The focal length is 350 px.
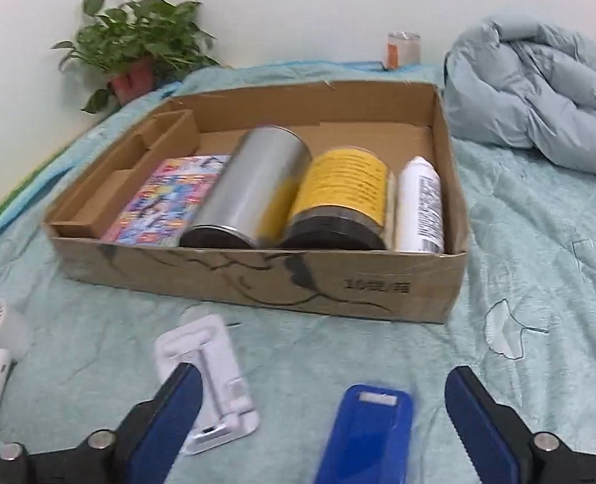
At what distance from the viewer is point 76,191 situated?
1.211ft

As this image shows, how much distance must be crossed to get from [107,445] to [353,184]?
22.2 centimetres

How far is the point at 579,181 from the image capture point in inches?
13.55

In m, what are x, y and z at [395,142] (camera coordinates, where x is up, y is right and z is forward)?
(0.131, 0.124, 0.435)

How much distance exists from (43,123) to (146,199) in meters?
0.675

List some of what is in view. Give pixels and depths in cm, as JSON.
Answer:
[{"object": "yellow-labelled can", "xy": [340, 199], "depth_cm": 23.7}, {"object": "small jar", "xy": [402, 47], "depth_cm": 70.2}, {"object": "blue stapler", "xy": [357, 473], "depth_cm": 16.6}, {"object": "colourful booklet", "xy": [165, 199], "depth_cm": 36.2}, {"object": "white spray bottle", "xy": [419, 205], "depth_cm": 27.4}, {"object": "silver can", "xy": [246, 193], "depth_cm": 27.0}]

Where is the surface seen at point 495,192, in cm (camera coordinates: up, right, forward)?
(5.8, 21.5, 34.2)

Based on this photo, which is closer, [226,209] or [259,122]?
[226,209]

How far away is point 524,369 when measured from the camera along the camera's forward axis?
0.201 metres

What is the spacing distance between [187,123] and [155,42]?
1.616 ft

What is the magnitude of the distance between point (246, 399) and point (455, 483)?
14.5cm

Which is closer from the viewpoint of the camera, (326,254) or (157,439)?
(157,439)

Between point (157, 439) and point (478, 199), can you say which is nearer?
point (157, 439)

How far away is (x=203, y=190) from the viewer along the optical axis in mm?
362

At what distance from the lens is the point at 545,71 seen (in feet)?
1.182

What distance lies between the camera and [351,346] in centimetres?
24.6

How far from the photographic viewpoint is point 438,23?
0.698 m

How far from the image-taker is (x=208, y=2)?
0.796m
